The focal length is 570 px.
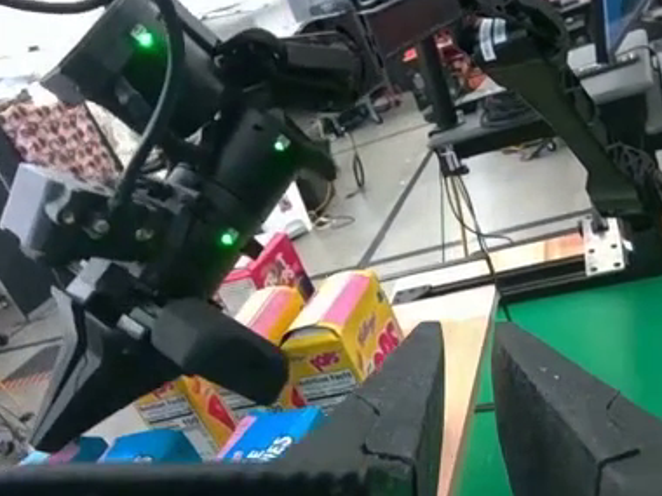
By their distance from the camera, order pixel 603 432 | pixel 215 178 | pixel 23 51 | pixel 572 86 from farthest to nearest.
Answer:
1. pixel 23 51
2. pixel 572 86
3. pixel 215 178
4. pixel 603 432

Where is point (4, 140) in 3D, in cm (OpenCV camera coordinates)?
(-274.1, -92.0, 522.8)

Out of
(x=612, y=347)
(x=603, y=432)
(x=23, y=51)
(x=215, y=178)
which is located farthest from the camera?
(x=23, y=51)

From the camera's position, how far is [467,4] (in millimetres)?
433

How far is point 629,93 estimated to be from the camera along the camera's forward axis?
969 mm

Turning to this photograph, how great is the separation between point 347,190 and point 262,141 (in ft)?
15.203

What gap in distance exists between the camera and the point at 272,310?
35.7cm

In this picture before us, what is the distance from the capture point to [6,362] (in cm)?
438.1

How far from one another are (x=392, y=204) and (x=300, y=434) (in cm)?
403.7

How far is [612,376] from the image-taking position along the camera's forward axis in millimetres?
549

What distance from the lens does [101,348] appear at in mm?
293

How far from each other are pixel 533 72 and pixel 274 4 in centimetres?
484.0

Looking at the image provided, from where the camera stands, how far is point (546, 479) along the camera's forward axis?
0.233 feet

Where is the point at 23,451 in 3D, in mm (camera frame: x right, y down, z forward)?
(-1468, 987, 2961)

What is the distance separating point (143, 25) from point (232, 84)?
5.1cm

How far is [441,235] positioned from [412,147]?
2213 mm

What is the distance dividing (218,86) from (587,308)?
21.56 inches

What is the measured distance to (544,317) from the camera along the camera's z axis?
27.32 inches

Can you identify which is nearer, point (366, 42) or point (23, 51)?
point (366, 42)

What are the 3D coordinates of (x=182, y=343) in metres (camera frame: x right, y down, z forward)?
(-0.062, 0.041, 0.251)

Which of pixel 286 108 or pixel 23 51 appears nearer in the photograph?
pixel 286 108

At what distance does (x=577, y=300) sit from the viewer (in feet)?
2.274

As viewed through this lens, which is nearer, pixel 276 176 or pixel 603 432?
pixel 603 432
